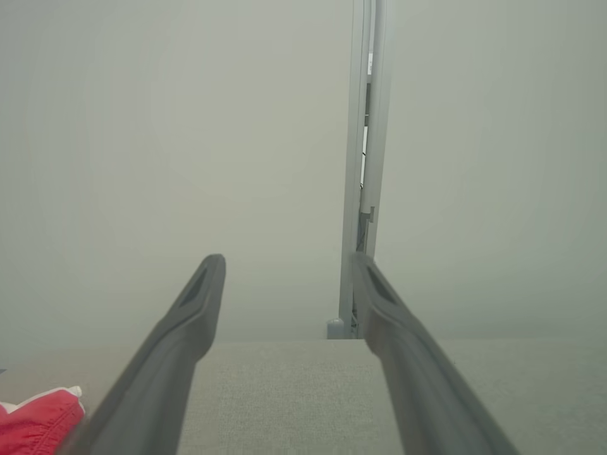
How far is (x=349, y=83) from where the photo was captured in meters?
0.58

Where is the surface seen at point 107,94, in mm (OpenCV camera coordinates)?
(-379, -257, 577)

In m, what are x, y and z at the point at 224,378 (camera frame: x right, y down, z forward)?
(-0.092, 0.178, 0.364)

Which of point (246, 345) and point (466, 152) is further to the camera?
point (466, 152)

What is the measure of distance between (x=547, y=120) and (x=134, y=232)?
0.88 m

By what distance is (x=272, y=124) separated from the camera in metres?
0.60

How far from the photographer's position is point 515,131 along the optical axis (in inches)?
24.36

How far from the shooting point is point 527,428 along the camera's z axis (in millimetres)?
295

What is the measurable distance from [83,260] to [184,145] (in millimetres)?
356

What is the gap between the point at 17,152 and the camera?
0.60 m

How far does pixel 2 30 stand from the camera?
534 mm

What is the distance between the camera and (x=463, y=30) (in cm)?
56.6

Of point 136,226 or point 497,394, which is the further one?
point 136,226

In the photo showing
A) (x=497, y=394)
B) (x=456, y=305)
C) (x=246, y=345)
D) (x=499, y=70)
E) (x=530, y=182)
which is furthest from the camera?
(x=456, y=305)

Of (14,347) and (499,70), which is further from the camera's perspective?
(14,347)

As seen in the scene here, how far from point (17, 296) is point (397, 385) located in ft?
3.11

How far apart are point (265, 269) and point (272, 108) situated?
0.34 meters

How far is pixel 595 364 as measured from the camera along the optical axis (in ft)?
1.31

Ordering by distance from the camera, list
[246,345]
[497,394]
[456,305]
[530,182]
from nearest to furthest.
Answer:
[497,394] < [246,345] < [530,182] < [456,305]

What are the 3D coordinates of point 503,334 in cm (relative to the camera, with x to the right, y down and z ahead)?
(47.4, 25.4, 75.0)

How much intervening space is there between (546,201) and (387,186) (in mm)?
337

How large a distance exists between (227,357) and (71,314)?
54.5 centimetres

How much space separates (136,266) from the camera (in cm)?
68.2
